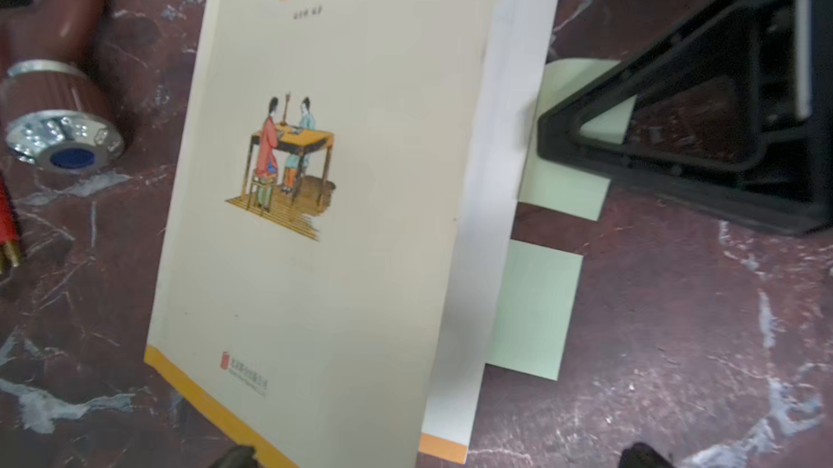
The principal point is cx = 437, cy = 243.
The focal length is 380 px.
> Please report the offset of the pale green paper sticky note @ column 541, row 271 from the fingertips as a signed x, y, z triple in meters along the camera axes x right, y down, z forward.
0.044, -0.040, 0.066
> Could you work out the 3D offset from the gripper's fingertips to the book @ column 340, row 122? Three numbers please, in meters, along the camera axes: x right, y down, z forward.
-0.035, -0.091, 0.038
